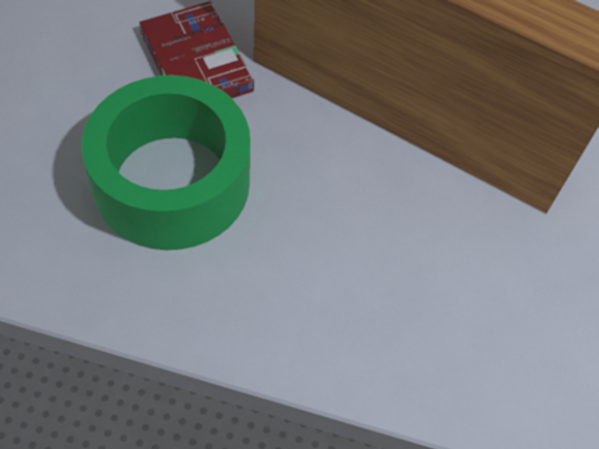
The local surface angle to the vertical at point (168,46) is 90 degrees.
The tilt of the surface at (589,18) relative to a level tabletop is 0 degrees.
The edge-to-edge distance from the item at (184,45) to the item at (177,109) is 0.5 cm.
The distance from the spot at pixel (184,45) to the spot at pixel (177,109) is 7.7 cm.
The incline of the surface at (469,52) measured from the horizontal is 90 degrees.
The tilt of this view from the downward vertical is 32 degrees.
